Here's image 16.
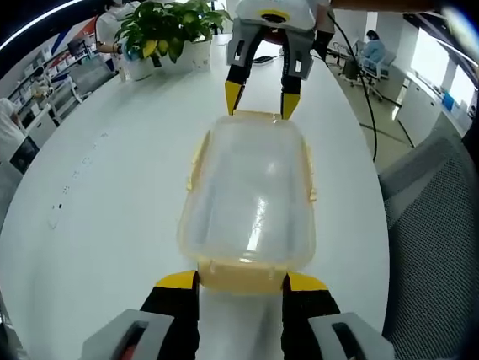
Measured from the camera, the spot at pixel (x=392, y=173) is 0.219 metres away.
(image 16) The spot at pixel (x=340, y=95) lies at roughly 0.423 metres from the camera.
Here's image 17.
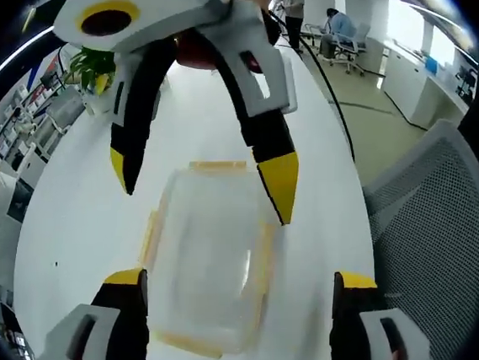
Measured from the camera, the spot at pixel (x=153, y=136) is 0.365 metres away.
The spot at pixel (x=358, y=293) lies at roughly 0.062 metres from the camera.
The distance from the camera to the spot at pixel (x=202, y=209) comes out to 0.244 metres.
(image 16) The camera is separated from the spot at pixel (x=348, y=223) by 0.200 metres.
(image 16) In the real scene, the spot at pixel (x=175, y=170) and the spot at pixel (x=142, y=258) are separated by 0.141 metres, point to point.
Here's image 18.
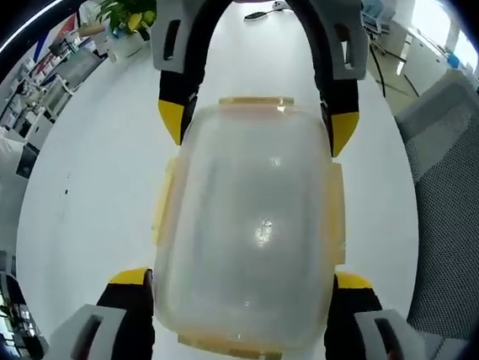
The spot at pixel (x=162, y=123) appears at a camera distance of 0.253 metres.
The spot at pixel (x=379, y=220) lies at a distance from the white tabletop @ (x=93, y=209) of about 0.391 metres.
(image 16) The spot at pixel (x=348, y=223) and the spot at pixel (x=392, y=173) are 0.138 metres apart.
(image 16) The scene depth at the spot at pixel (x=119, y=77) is 0.746 metres.
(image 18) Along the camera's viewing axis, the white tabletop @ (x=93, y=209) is 0.211 metres out.
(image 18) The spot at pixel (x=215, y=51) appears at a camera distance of 0.341 metres.
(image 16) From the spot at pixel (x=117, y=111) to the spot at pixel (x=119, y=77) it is 0.613 metres.
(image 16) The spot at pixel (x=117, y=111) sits 0.431 metres from the camera.
